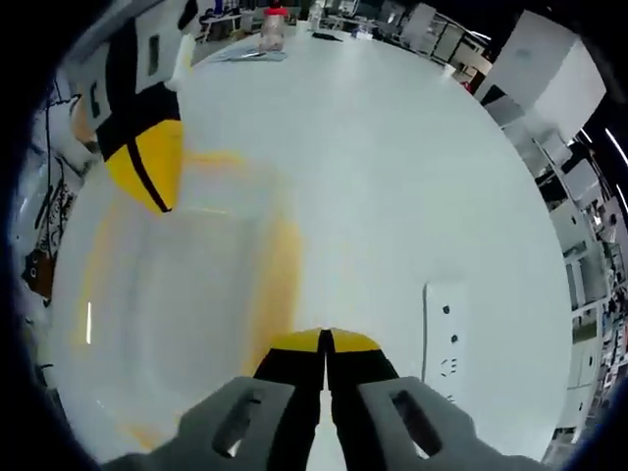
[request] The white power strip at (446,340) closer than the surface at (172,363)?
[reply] no
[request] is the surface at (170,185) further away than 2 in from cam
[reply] yes
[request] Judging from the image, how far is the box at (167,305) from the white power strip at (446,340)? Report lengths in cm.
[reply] It comes to 27.4 cm.
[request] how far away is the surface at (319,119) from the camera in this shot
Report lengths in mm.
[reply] Close to 279 mm.
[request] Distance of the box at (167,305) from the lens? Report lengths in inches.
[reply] Roughly 5.6 in from the viewpoint.
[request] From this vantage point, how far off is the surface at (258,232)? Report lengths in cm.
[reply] Depth: 18.7 cm.
